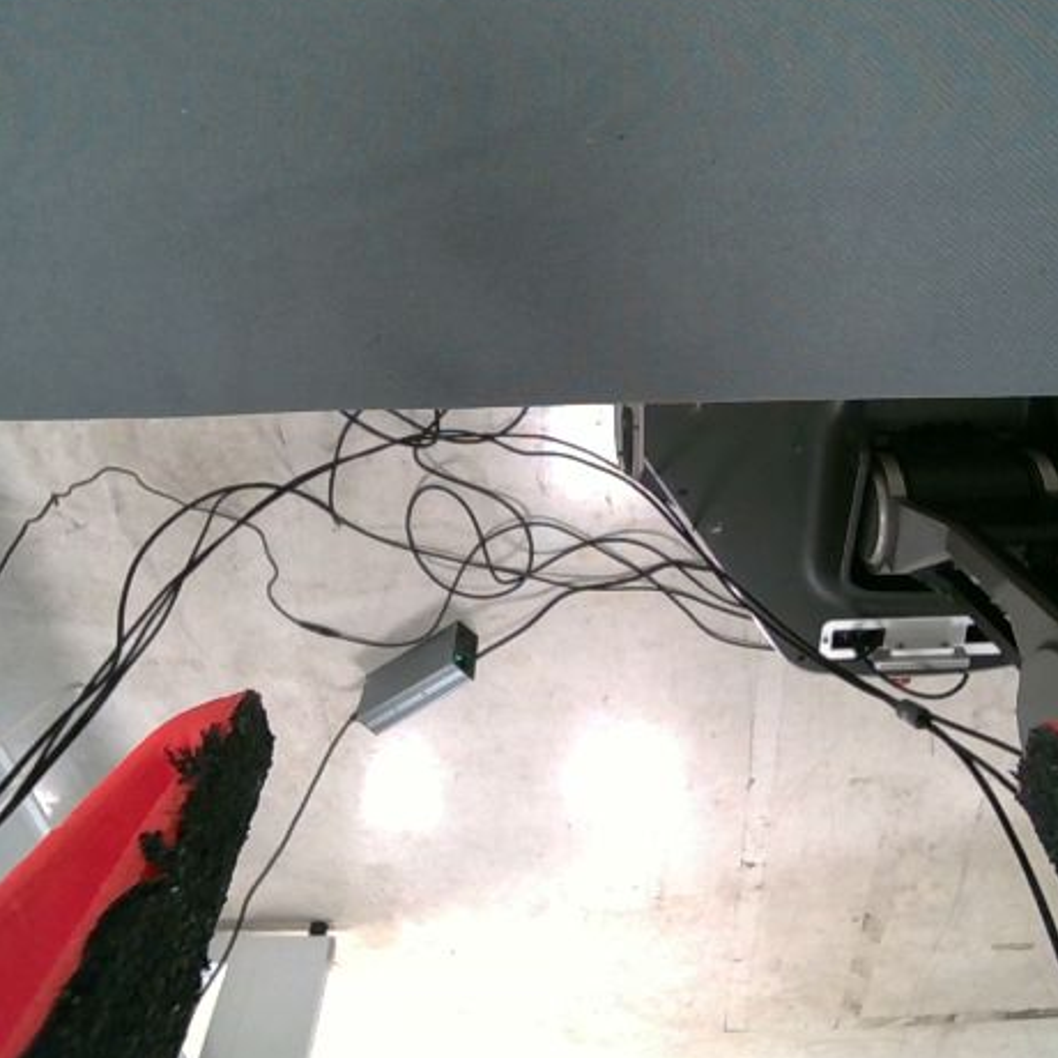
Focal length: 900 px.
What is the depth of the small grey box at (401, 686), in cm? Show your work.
True size ≈ 22.1 cm
Edges: (357, 713), (477, 641)
Size in the image = sqrt((477 - 357)^2 + (713 - 641)^2) = 140 px
Distance = focal length * true size / size in the image = 900 * 22.1 / 140 = 142.1 cm
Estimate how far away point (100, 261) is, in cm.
20.2
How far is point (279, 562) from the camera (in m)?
1.370
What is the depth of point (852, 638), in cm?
102.3
